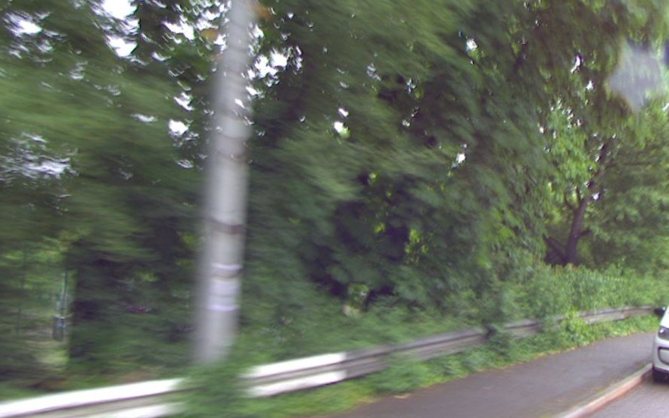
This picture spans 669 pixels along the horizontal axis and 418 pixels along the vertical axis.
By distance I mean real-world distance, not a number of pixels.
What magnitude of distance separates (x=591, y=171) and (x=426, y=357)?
13.1 m

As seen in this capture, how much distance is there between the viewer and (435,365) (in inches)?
385

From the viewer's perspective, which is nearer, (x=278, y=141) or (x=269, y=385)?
(x=269, y=385)

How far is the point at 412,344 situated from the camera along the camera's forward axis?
9.26 meters

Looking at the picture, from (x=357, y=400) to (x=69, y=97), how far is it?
417cm

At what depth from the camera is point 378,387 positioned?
862 cm

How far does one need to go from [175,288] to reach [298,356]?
1.65 meters

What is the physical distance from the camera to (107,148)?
26.5ft

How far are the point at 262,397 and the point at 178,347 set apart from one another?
3.78ft

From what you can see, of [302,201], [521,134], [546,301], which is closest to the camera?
[302,201]

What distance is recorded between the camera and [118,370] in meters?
7.24

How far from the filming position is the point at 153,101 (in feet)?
21.5

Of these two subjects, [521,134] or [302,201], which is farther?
[521,134]

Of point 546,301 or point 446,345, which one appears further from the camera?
point 546,301

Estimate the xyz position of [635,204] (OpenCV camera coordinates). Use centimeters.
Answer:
(876, -12, 2209)

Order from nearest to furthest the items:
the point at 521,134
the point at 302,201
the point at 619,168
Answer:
the point at 302,201
the point at 521,134
the point at 619,168

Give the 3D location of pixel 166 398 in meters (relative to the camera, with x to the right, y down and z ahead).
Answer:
(-1.42, 1.54, 6.24)

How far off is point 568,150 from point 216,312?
14.9 meters

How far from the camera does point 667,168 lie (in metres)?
23.4

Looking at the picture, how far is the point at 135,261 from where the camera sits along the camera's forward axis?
27.5 ft

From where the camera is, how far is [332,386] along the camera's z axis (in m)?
7.99

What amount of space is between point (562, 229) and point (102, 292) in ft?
61.7

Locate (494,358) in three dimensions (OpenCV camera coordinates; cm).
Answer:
(237, 213, 1099)
